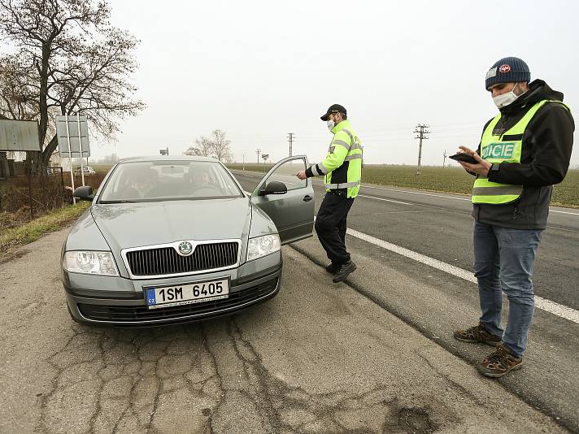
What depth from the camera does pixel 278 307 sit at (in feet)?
10.9

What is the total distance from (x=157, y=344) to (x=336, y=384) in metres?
1.45

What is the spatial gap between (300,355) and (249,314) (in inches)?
31.9

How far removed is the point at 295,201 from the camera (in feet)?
14.8

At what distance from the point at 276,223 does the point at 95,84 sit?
23.0 m

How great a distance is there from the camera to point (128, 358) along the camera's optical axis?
8.30ft

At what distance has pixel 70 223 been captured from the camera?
28.4 feet

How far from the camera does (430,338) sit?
2.70 metres

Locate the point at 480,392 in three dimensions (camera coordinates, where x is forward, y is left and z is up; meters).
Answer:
(2.07, -1.18, -1.09)

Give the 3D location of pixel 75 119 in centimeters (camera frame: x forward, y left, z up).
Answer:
(1192, 749, 340)

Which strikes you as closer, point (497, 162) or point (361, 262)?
point (497, 162)

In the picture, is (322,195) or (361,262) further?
(322,195)

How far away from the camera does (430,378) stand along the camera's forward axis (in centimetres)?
222

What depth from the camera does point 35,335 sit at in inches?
114

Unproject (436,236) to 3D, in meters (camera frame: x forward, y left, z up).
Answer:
(6.30, -2.75, -0.36)

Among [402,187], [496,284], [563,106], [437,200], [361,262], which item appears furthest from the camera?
[402,187]

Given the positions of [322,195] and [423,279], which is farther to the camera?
[322,195]

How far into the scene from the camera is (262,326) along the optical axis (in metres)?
2.96

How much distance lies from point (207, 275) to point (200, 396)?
0.81m

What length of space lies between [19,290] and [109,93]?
22.1m

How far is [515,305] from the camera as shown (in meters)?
2.25

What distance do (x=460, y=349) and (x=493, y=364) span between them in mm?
290

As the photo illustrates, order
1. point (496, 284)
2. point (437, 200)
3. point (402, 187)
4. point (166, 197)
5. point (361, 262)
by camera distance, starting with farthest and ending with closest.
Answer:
point (402, 187) → point (437, 200) → point (361, 262) → point (166, 197) → point (496, 284)
